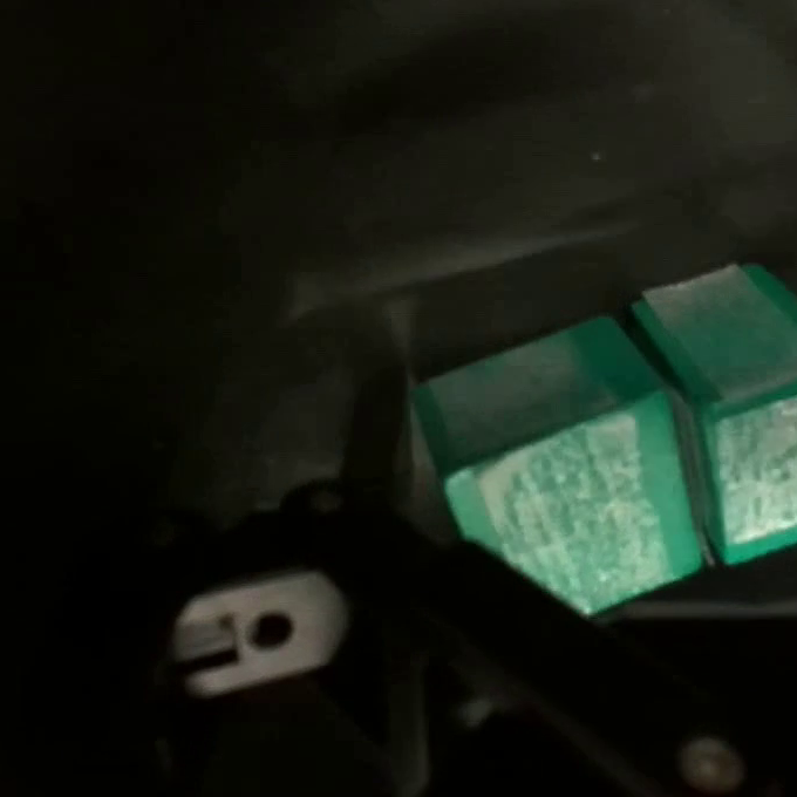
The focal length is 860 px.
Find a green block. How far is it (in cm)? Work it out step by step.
Pixel: (547, 420)
Endpoints: (453, 517), (677, 435)
Size in pixels = sqrt((677 - 453)^2 + (517 - 435)^2) = 239 px
Actual size ≈ 4.1 cm
Depth = focal length * actual size / size in pixels = 860 * 4.1 / 239 = 14.8 cm
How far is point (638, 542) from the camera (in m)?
0.152
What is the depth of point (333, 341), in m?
0.160
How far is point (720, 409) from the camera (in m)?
0.138
